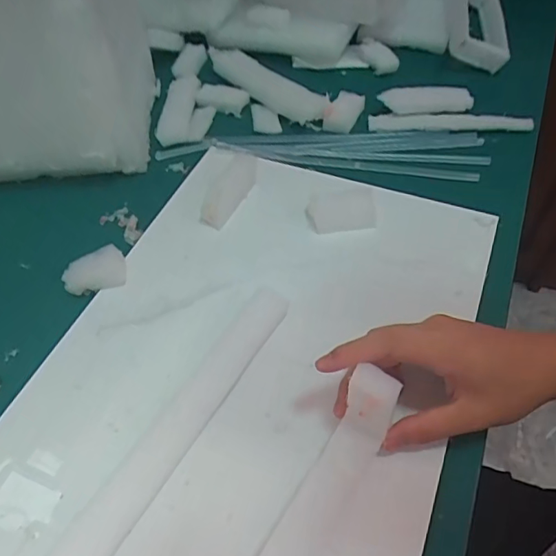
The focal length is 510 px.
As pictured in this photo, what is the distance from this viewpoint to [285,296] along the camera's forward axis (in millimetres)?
425

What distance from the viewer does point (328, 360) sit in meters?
0.31

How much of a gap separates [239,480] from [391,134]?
393 millimetres

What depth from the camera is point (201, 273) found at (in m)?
0.45

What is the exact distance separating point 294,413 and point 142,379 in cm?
11.8

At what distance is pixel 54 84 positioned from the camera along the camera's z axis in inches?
17.12

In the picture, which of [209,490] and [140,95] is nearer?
[209,490]

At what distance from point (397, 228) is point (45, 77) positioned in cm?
32.9

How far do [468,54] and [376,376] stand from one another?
47.5cm

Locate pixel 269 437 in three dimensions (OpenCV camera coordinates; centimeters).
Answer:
(-0.6, 11.0, 35.4)

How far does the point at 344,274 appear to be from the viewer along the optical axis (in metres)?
0.44

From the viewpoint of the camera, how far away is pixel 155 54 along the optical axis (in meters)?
0.66

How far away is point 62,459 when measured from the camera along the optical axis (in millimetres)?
352

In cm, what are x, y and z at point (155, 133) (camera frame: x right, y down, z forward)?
(-13.6, -16.2, 57.1)

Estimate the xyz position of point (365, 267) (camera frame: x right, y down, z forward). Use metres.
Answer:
(0.076, -0.009, 0.444)

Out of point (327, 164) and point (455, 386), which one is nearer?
point (455, 386)

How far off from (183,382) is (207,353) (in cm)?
2.9

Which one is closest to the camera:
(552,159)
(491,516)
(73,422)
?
(73,422)

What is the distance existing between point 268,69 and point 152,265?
29.8 centimetres

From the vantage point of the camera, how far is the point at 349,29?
0.64 metres

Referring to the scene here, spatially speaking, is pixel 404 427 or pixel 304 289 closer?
pixel 404 427

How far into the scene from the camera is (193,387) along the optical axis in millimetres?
382

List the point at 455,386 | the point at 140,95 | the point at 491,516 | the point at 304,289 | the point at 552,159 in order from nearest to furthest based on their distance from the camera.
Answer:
the point at 455,386
the point at 304,289
the point at 491,516
the point at 140,95
the point at 552,159
